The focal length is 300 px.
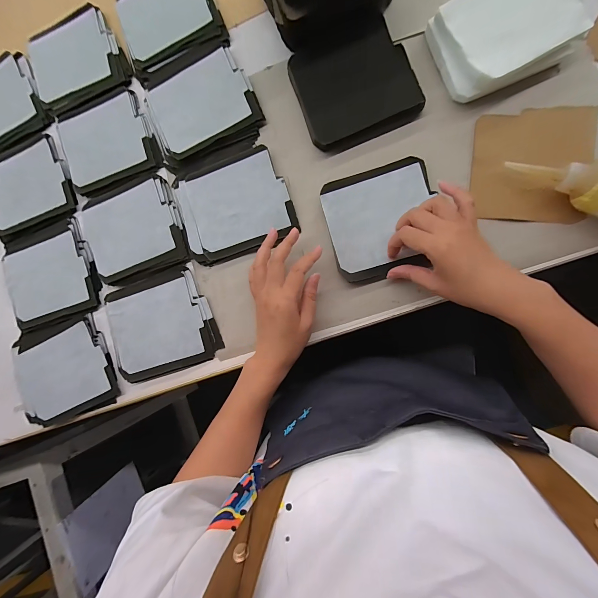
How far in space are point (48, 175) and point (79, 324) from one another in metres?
0.233

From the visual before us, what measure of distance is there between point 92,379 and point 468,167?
57.1 cm

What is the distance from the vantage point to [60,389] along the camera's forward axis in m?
0.425

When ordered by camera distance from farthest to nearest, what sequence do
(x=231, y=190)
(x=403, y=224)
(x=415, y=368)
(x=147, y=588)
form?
(x=231, y=190) → (x=415, y=368) → (x=403, y=224) → (x=147, y=588)

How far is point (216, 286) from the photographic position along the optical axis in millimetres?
409

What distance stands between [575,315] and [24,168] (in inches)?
28.83

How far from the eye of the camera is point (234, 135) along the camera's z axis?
409mm

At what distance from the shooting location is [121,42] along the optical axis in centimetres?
43.8

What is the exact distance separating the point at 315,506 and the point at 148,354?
0.310m

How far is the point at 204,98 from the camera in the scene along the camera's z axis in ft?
1.342

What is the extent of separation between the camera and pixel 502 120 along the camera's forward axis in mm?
356

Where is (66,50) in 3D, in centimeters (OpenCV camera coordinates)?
(-35.2, -37.7, 44.9)

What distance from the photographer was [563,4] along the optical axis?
0.318 metres

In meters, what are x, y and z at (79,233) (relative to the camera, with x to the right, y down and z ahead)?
(-0.329, -0.098, 0.444)

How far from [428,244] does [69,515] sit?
796 millimetres

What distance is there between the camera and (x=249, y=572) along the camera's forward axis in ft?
0.582

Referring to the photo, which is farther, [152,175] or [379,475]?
[152,175]

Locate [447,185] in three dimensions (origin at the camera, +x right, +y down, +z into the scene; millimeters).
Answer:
(160, -122, 320)

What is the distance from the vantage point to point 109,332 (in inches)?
17.05

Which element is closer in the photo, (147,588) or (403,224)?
(147,588)

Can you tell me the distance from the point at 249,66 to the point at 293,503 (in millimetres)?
506

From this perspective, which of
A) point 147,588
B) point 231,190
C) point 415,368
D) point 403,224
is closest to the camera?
point 147,588

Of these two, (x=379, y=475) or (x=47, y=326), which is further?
(x=47, y=326)
